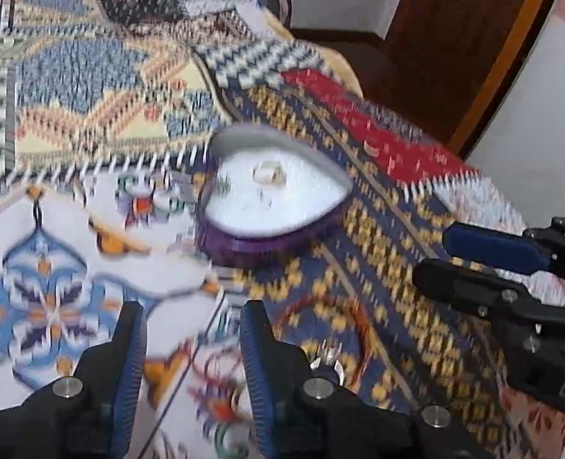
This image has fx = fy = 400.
<question>I need to know which is nearer the camera, the spot at pixel (8, 51) or the spot at pixel (301, 445).
A: the spot at pixel (8, 51)
B: the spot at pixel (301, 445)</question>
<answer>B</answer>
<question>What is the depth value of the spot at pixel (443, 445)?
A: 2.6 inches
B: 1.4 inches</question>
<answer>A</answer>
<question>Which is the more faraway one, the spot at pixel (482, 52) or the spot at pixel (47, 56)?
A: the spot at pixel (482, 52)
B: the spot at pixel (47, 56)</question>
<answer>A</answer>
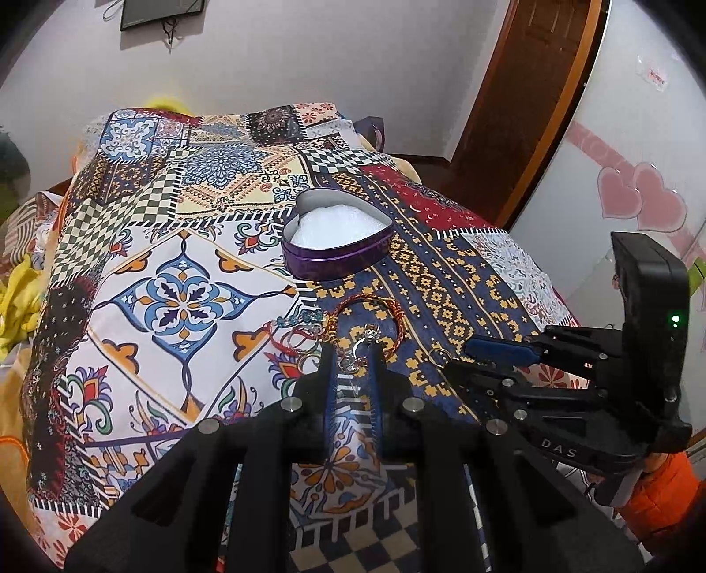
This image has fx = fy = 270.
<question>I need to know which is nearer the camera, the spot at pixel (331, 498) or the spot at pixel (308, 421).
A: the spot at pixel (331, 498)
B: the spot at pixel (308, 421)</question>
<answer>B</answer>
<question>What is the depth value of the spot at pixel (521, 91)?
A: 15.0 inches
B: 48.7 inches
C: 27.0 inches</question>
<answer>B</answer>
<question>Which is the more faraway one, the spot at pixel (326, 222) or the spot at pixel (249, 103)?
A: the spot at pixel (249, 103)
B: the spot at pixel (326, 222)</question>
<answer>A</answer>
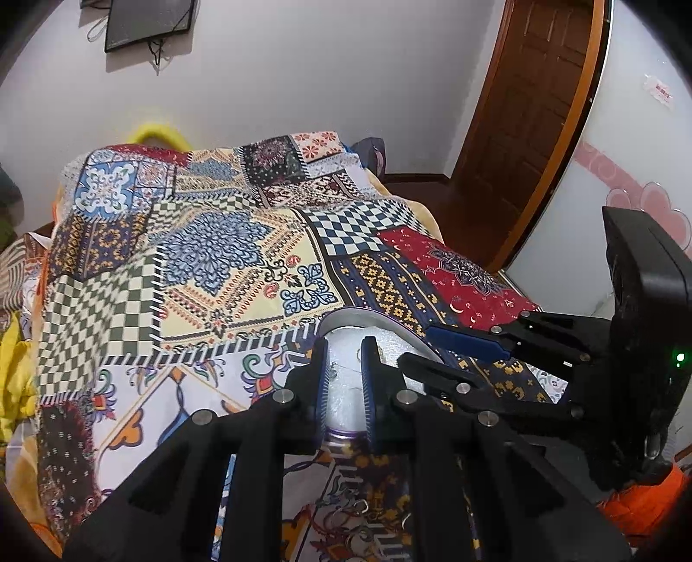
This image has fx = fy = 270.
<question>I need to know which is nearer the camera, the spot at pixel (307, 135) or the spot at pixel (516, 366).
A: the spot at pixel (516, 366)
B: the spot at pixel (307, 135)</question>
<answer>A</answer>
<question>What is the depth value of the spot at pixel (284, 90)?
A: 12.1 inches
B: 6.6 inches
C: 41.5 inches
D: 22.4 inches</question>
<answer>C</answer>
<question>Which is the more faraway one, the spot at pixel (273, 86) or the spot at pixel (150, 134)?
A: the spot at pixel (273, 86)
B: the spot at pixel (150, 134)</question>
<answer>A</answer>
